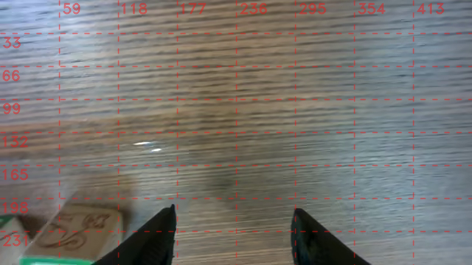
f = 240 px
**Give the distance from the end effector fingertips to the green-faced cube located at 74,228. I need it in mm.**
79 mm

